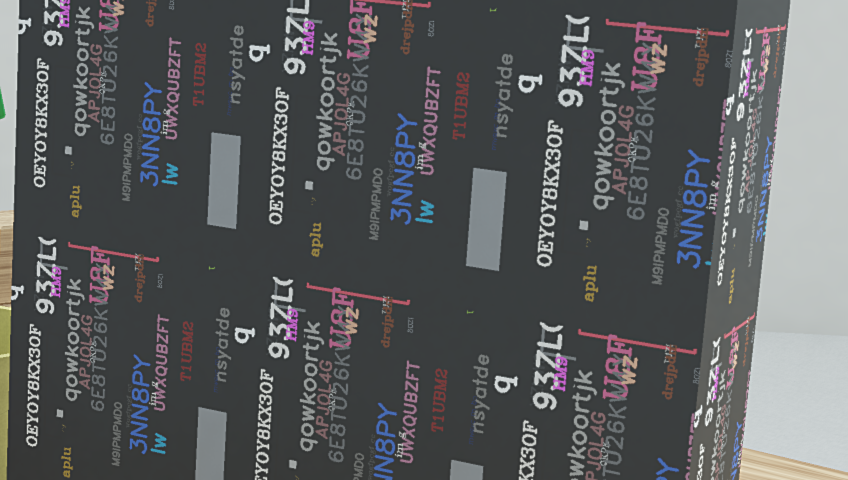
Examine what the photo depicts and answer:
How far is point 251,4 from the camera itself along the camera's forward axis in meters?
0.489

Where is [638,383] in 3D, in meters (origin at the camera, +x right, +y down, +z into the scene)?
(0.055, 0.037, 0.457)

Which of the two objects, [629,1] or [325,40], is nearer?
[629,1]

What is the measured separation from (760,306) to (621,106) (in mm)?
3401

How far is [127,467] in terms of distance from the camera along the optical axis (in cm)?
52.9

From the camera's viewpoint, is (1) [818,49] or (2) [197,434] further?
(1) [818,49]

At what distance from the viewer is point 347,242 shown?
19.16 inches

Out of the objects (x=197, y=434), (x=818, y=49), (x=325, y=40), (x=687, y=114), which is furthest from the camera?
(x=818, y=49)

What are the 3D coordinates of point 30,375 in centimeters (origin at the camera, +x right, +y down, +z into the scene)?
(-12.0, 4.1, 53.9)

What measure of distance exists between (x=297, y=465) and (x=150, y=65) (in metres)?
0.122

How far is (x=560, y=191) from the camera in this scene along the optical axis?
458mm

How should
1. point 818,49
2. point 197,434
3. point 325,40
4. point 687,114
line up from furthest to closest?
point 818,49, point 197,434, point 325,40, point 687,114

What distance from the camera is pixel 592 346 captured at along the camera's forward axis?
0.461 metres

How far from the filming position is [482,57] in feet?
1.516

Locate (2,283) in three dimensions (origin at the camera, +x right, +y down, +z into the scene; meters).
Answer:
(-0.237, 0.024, 0.993)

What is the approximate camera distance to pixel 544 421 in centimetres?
47.0

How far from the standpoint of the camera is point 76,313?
1.734 ft

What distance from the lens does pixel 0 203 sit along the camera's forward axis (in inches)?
143.42

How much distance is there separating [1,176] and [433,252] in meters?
3.277

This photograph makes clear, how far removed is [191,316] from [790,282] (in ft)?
11.056

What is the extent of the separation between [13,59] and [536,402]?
3262 mm

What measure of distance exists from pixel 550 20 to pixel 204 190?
0.116m
